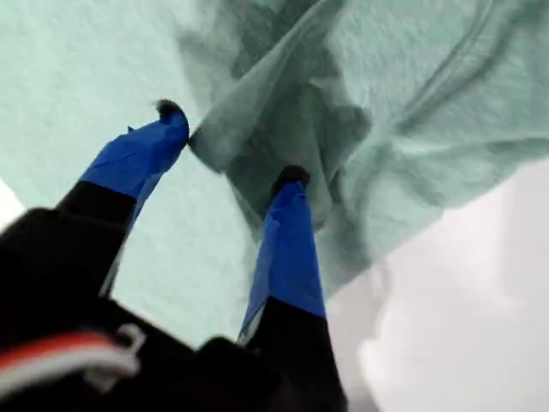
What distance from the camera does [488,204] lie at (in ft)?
0.644

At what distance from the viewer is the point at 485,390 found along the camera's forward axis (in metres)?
0.262

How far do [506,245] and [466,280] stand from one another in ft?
0.092

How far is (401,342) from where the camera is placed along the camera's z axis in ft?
0.846

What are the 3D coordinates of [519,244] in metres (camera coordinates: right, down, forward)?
(0.119, 0.018, 0.204)

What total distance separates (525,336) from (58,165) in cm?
28.7

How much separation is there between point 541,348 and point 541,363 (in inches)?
0.51

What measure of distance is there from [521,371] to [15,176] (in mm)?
332

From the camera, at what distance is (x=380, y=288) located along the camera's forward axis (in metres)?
0.240

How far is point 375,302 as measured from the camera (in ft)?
0.810

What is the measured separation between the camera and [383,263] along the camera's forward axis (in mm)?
228

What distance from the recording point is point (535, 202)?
0.192 meters

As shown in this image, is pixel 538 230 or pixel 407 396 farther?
pixel 407 396

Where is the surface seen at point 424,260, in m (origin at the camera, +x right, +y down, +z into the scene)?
(0.080, 0.028, 0.221)

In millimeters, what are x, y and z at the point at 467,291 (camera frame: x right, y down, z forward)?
(104, 45, 226)

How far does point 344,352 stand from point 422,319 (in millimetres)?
59

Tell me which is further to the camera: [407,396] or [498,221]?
[407,396]

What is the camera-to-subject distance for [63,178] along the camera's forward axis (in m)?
0.265

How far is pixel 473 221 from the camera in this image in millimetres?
202

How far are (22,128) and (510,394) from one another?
33.4 cm
